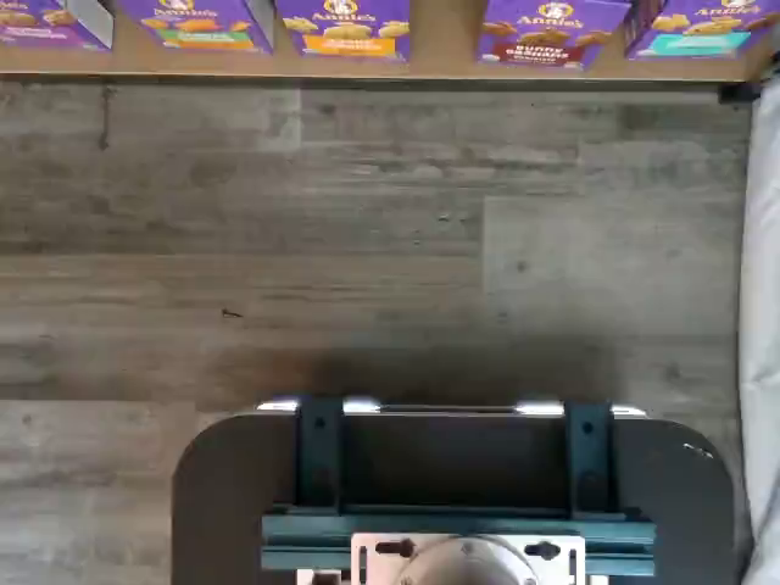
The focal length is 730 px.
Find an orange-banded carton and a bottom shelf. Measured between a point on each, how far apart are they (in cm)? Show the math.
Orange-banded carton: pixel (346, 28), depth ≈ 81.4 cm
Bottom shelf: pixel (440, 56), depth ≈ 92.4 cm
Offset across the image ≈ 11.0 cm
Depth offset = 92.4 − 81.4 = 11.0 cm
Total distance = √(offset across the image² + depth offset²) = √(11.0² + 11.0²) = 15.6 cm
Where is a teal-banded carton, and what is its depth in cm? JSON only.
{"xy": [701, 31], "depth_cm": 83.0}
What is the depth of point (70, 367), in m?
1.004
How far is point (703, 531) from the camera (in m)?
0.643
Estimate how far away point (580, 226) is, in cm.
98.8
